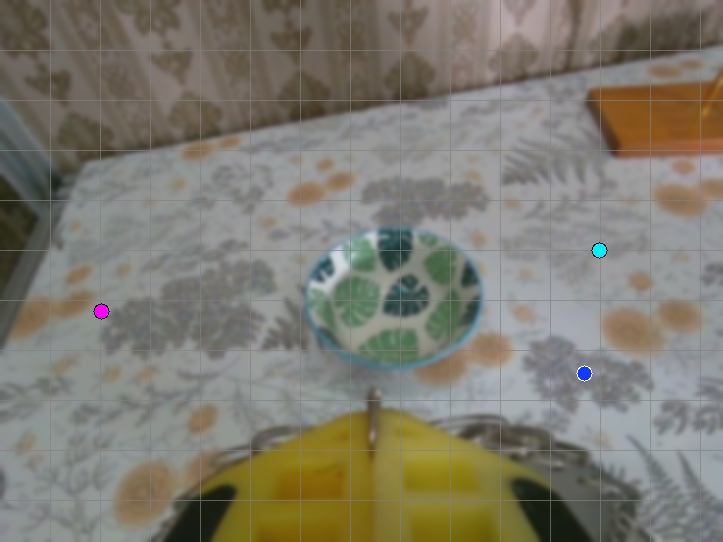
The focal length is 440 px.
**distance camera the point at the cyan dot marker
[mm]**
383

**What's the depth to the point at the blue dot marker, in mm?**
309

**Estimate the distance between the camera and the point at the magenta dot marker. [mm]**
392

